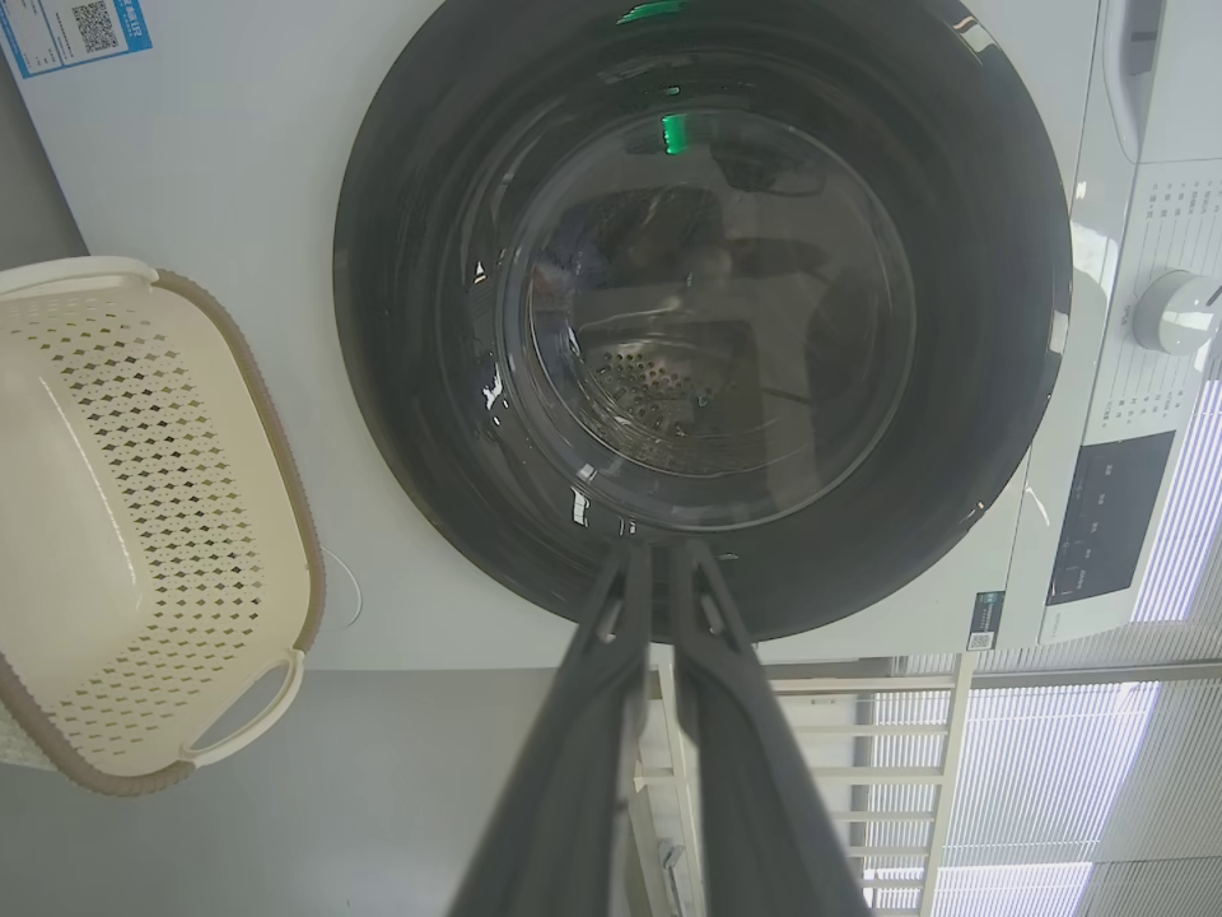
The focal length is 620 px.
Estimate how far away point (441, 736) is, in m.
0.93
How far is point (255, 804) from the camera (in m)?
0.56
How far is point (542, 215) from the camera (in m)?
0.42
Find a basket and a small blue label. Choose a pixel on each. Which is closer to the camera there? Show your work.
Basket: pixel (92, 555), depth ≈ 43.1 cm
Small blue label: pixel (46, 42), depth ≈ 36.9 cm
Comparison: 36.9 < 43.1
Closer to the camera: small blue label
